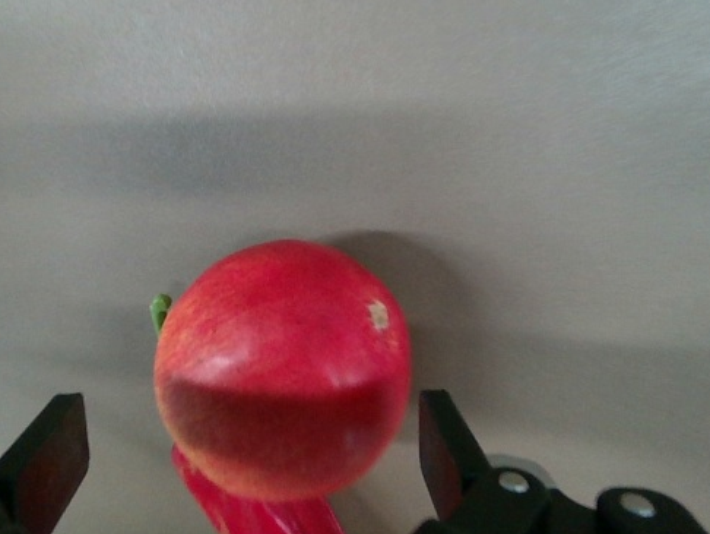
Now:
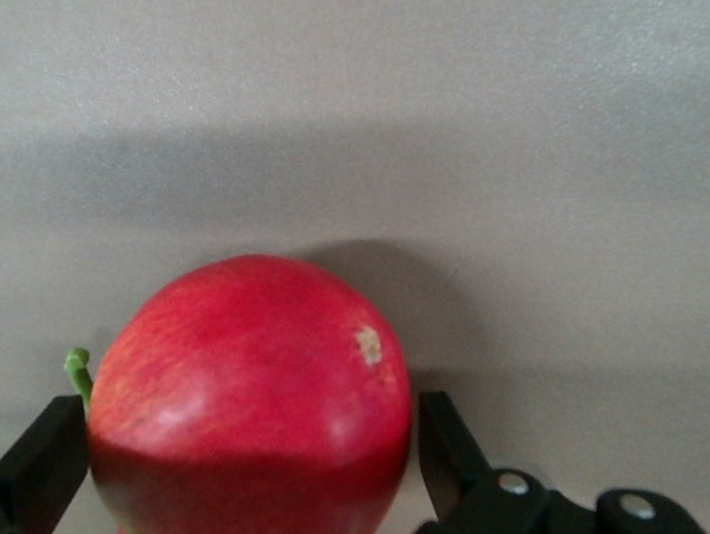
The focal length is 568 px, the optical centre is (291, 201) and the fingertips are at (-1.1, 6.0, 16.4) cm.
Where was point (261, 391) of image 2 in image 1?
[293, 344]
